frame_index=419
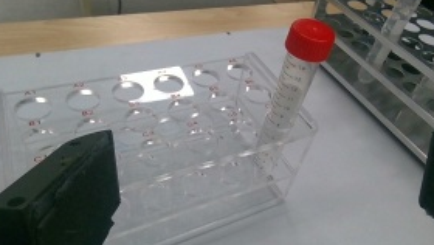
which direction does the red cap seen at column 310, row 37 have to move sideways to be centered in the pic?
left
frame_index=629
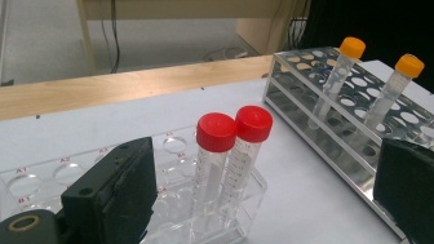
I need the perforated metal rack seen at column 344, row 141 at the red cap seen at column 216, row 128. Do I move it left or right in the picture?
left
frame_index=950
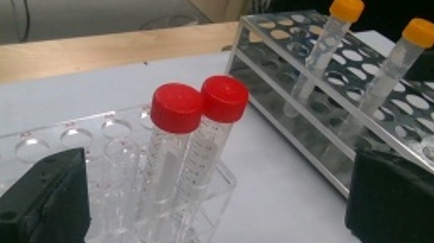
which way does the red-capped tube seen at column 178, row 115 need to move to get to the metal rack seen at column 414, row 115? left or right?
right
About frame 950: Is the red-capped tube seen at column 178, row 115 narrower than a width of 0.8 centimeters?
no
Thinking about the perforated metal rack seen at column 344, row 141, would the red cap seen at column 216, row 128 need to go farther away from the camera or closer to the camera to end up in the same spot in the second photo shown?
farther
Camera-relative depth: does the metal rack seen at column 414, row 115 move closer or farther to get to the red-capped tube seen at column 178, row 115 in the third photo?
closer
